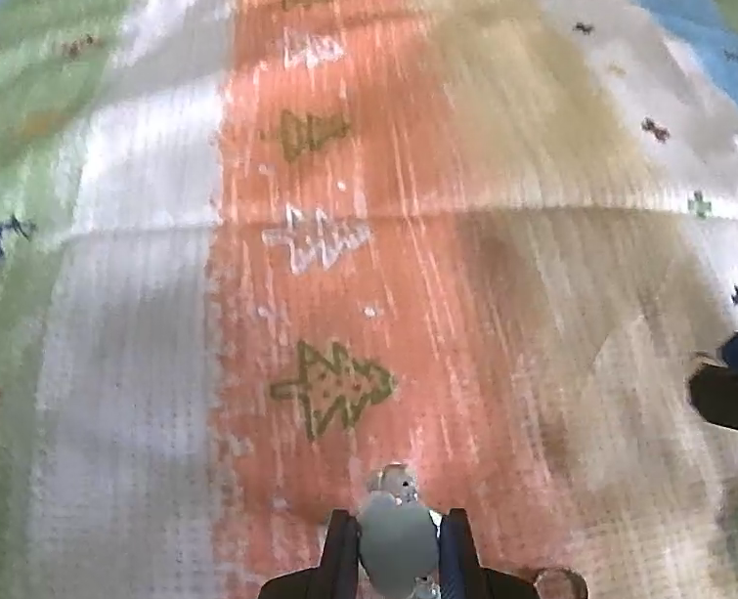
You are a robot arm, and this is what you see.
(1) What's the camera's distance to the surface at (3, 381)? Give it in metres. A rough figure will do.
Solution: 0.19
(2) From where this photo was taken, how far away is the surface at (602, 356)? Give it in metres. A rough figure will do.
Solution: 0.22
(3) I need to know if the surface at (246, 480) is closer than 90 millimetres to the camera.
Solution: No.
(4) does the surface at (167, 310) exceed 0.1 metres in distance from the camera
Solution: Yes.
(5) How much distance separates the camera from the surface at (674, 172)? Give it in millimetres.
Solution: 288
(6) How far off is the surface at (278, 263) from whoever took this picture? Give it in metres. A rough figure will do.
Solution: 0.23
